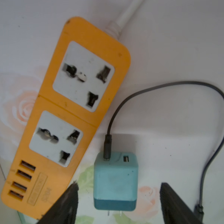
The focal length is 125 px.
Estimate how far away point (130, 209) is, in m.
0.11
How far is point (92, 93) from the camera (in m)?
0.09
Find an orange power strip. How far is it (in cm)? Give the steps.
Location: (67, 108)
Edge pixels: (32, 107), (94, 133)
Span in pixels = sqrt((94 - 32)^2 + (133 - 107)^2) = 67 px
Actual span: about 5.0 cm
Depth = focal length * actual span / span in pixels = 125 * 5.0 / 67 = 9.3 cm
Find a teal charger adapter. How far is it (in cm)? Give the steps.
Location: (115, 182)
Edge pixels: (93, 180), (137, 181)
Span in pixels = sqrt((137 - 93)^2 + (181 - 180)^2) = 44 px
Actual span: about 3.9 cm
Depth = focal length * actual span / span in pixels = 125 * 3.9 / 44 = 11.1 cm
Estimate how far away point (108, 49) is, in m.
0.09
